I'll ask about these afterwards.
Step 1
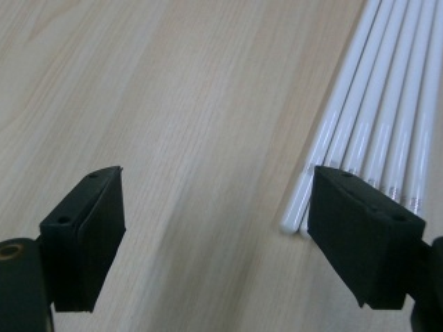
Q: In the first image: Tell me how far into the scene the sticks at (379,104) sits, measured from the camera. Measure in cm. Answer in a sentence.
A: Looking through the camera, the sticks at (379,104) are about 15.5 cm away.
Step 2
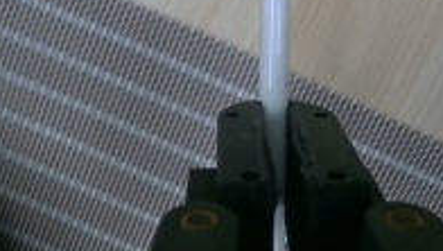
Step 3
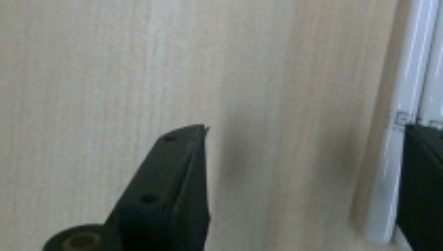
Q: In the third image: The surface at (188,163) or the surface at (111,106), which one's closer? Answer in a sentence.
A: Measured from the camera, the closer of the surface at (111,106) and the surface at (188,163) is the surface at (188,163).
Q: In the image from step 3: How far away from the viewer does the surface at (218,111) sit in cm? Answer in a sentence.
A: Looking through the camera, the surface at (218,111) is about 12.7 cm away.
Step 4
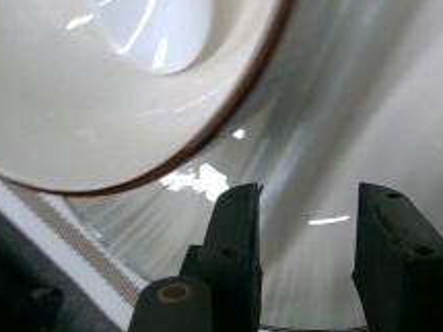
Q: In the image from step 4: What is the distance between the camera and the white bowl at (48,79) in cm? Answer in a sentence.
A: The depth of the white bowl at (48,79) is 13.8 cm.
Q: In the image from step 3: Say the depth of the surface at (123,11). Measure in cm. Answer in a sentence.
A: The camera sees the surface at (123,11) at a depth of 12.9 cm.
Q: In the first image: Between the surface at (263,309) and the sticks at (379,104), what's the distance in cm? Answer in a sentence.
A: A straight line from the surface at (263,309) to the sticks at (379,104) would be 11.3 cm long.
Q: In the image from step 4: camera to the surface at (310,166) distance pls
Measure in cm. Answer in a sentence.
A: Measured from the camera, the surface at (310,166) is 14.8 cm away.
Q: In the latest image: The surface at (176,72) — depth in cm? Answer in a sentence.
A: The distance between the lens and the surface at (176,72) is 14.2 cm.
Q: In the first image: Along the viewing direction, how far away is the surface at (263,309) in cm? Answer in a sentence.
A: Relative to the camera, the surface at (263,309) sits at a depth of 13.1 cm.
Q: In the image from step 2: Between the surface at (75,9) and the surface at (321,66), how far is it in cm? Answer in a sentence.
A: A string stretched from the surface at (321,66) to the surface at (75,9) would measure 8.1 cm.
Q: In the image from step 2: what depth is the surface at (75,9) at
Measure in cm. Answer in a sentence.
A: The image puts the surface at (75,9) at a depth of 15.9 cm.
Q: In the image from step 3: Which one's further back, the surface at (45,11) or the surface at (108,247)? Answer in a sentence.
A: Of the surface at (45,11) and the surface at (108,247), the more distant from the viewpoint is the surface at (45,11).
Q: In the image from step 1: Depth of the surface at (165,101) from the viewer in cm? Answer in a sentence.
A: In camera coordinates, the surface at (165,101) has a depth of 15.8 cm.
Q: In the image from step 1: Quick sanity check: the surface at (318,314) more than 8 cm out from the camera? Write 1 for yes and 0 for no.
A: 1
